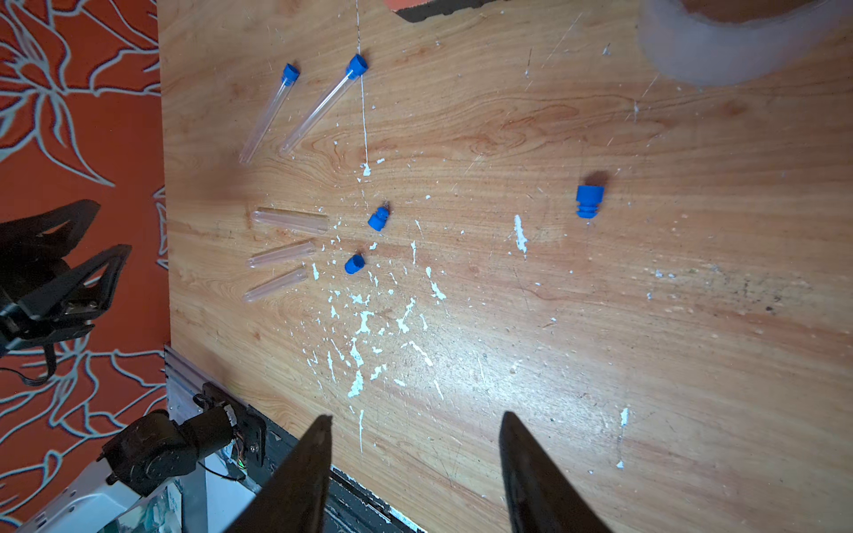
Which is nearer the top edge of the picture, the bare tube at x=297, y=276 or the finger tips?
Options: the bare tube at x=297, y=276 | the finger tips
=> the bare tube at x=297, y=276
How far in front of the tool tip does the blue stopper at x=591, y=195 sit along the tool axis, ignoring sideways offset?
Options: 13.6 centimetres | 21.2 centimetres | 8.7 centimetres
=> 13.6 centimetres
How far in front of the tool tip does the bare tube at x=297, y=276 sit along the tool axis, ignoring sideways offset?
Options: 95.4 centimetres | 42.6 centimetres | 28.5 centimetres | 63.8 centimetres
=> 28.5 centimetres
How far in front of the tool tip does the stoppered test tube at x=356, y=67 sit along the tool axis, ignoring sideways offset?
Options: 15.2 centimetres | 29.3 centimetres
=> 29.3 centimetres
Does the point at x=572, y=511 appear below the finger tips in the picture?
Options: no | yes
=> yes
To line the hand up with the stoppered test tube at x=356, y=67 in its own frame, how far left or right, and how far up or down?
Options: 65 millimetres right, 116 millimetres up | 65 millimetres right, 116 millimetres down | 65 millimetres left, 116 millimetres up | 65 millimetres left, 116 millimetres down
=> 65 millimetres left, 116 millimetres up
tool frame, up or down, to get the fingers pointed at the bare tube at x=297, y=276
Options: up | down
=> down
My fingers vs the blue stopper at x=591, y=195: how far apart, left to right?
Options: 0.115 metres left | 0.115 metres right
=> 0.115 metres right
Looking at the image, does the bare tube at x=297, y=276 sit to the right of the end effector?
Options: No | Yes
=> No
